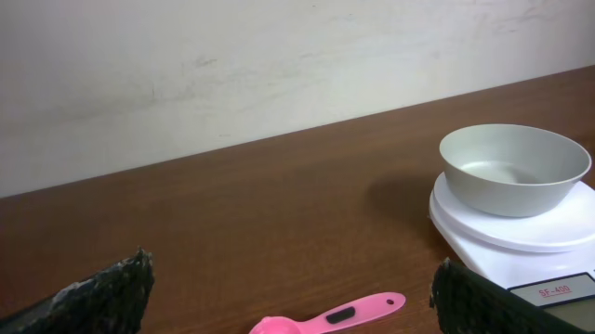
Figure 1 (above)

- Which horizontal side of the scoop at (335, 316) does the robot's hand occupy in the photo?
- left
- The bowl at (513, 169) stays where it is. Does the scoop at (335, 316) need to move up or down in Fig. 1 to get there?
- up
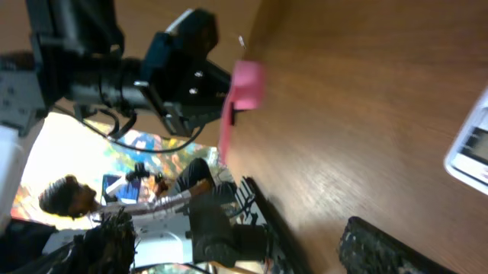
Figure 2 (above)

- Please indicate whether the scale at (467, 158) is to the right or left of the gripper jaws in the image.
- right
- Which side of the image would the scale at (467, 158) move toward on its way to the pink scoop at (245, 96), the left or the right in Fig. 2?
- left
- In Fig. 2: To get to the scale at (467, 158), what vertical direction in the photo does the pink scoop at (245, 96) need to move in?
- down
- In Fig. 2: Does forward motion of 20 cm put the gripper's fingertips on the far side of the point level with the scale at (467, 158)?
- yes
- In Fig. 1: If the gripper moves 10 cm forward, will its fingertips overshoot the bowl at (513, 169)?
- no
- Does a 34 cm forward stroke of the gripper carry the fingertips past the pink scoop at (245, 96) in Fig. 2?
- yes
